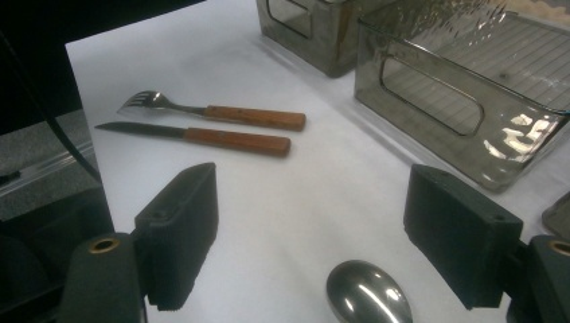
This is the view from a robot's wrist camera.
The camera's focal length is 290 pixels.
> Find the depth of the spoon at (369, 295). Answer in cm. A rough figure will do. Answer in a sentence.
In camera coordinates, the spoon at (369, 295) has a depth of 17 cm.
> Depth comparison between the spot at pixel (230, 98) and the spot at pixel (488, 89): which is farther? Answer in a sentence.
Checking the spot at pixel (230, 98) against the spot at pixel (488, 89), the farther from the camera turns out to be the spot at pixel (230, 98).
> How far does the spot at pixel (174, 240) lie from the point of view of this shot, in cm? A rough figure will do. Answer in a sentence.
The distance from the camera to the spot at pixel (174, 240) is 7 cm.
